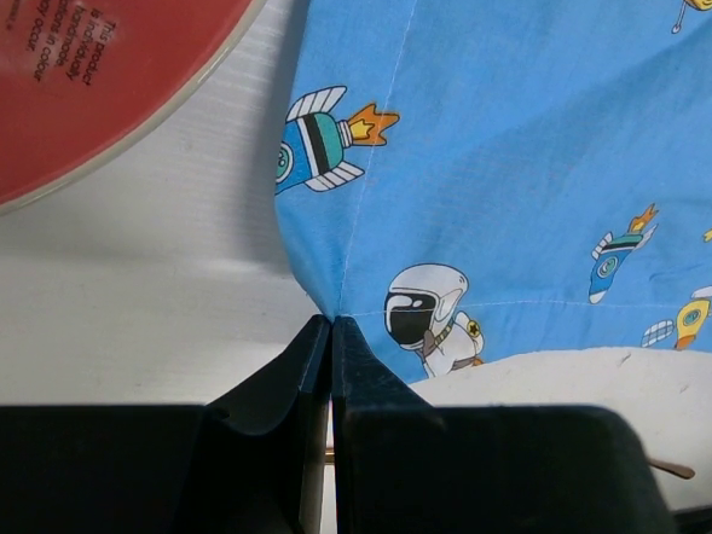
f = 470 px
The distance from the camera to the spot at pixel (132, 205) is 13.1 centimetres.
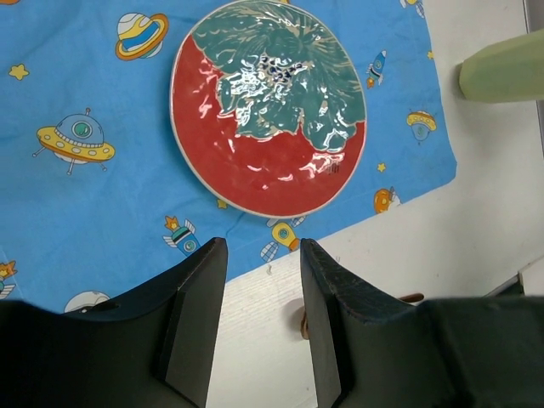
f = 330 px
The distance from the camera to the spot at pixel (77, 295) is 27.7 centimetres.
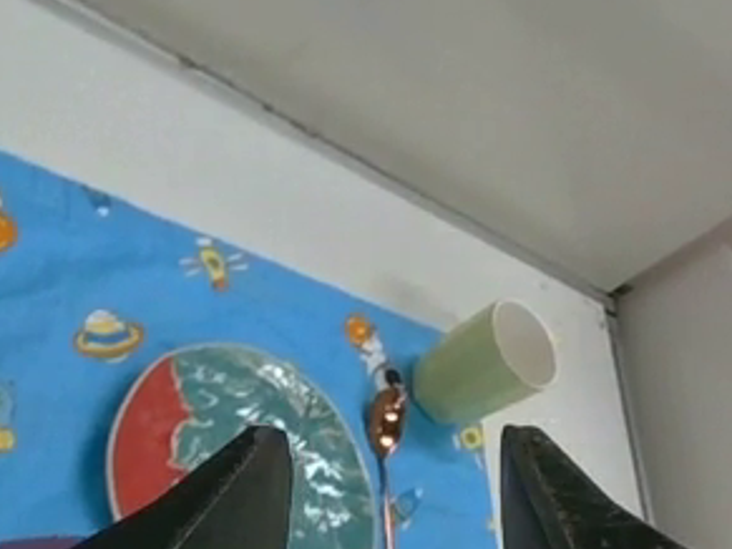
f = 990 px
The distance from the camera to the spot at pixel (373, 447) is 78.4 centimetres.
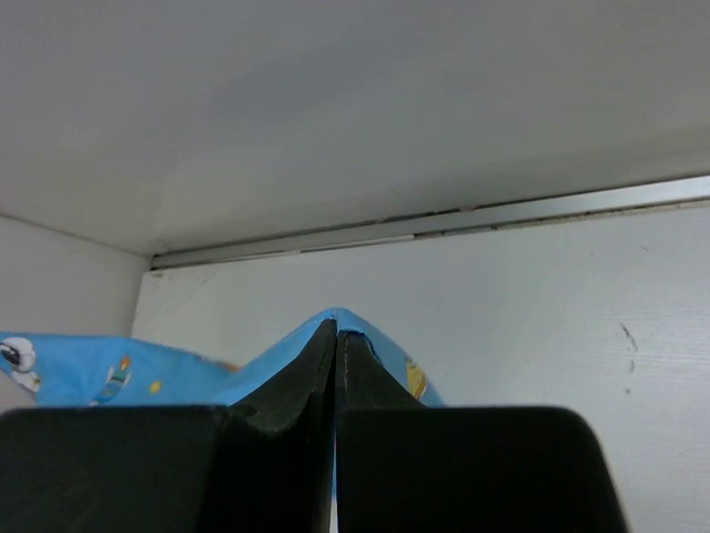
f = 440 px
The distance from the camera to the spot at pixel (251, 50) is 30.8 centimetres.
